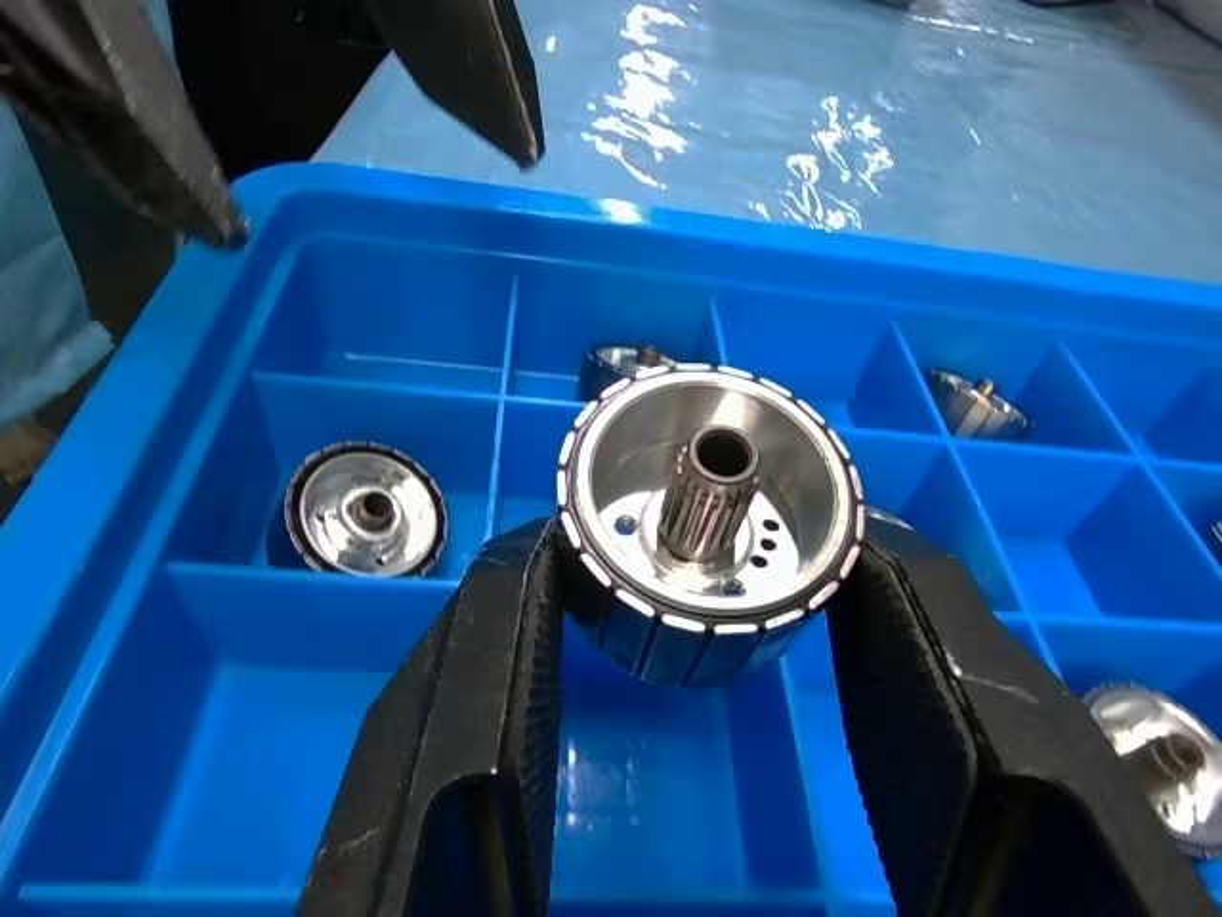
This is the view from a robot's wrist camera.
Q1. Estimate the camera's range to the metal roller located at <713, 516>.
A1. around 3.3 in

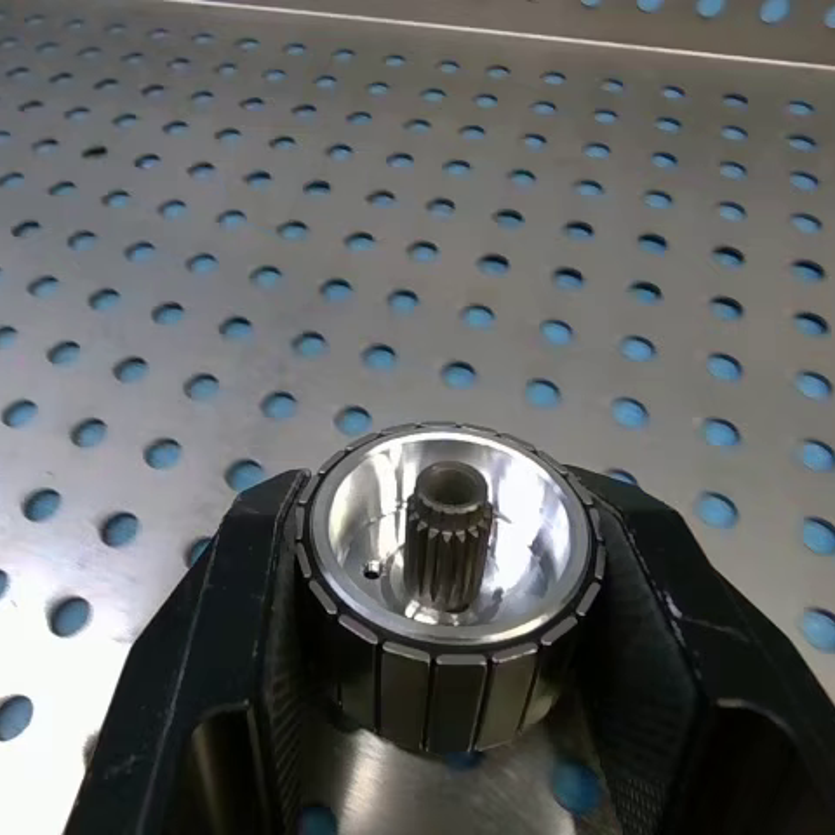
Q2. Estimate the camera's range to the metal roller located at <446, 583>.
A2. around 3.2 in

